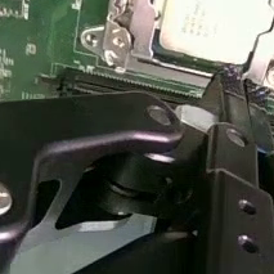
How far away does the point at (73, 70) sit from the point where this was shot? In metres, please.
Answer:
0.232 m
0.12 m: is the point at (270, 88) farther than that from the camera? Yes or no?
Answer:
yes
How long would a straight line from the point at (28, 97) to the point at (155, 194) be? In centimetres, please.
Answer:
14.6 cm
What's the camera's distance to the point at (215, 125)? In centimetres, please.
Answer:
12.1 cm
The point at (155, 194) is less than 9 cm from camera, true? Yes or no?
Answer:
no
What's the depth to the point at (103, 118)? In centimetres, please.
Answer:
10.2 cm
